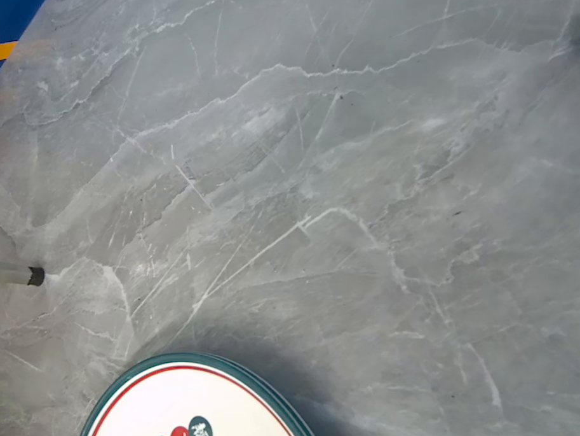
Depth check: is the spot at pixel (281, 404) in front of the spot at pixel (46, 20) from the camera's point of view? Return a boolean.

true

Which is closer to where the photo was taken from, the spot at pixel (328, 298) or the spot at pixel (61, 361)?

the spot at pixel (328, 298)

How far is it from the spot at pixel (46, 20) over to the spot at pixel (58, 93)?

0.11 m

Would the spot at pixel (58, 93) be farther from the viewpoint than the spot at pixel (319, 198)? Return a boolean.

true

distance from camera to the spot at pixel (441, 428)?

0.21 m

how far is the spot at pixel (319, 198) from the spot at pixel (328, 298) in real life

0.06 m

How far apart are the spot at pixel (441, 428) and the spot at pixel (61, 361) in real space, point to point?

0.29 m

